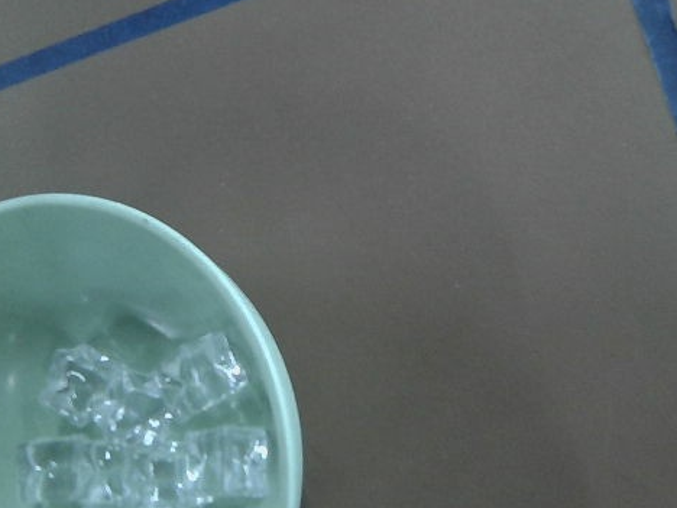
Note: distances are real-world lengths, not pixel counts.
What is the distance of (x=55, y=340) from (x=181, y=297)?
52mm

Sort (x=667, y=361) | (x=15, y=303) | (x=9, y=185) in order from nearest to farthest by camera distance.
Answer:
1. (x=667, y=361)
2. (x=15, y=303)
3. (x=9, y=185)

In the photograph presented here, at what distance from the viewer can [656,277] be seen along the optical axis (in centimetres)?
18.8

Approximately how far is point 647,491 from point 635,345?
3.9cm

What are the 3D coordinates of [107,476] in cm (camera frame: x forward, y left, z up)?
(20.9, 7.1, -6.9)

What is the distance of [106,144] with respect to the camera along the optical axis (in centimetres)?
23.6

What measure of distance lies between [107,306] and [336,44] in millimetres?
113

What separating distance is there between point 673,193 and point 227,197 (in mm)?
136

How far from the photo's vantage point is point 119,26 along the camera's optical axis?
0.24 metres

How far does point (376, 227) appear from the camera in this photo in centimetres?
20.9

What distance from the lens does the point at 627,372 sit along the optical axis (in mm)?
187

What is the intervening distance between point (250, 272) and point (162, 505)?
7.5cm

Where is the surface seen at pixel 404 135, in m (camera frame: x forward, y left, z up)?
(0.210, -0.021, 0.038)

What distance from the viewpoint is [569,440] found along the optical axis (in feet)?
0.62

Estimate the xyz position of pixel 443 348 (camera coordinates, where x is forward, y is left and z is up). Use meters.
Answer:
(0.200, -0.031, -0.028)

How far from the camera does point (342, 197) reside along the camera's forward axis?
0.21 meters

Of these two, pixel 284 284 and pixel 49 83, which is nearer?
pixel 284 284

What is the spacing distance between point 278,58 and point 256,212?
0.05m

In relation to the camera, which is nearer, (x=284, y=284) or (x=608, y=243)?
(x=608, y=243)

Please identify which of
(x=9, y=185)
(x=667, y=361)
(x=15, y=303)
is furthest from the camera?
(x=9, y=185)

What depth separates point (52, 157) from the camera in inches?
9.49

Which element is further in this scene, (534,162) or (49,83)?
(49,83)

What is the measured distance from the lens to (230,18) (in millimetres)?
230
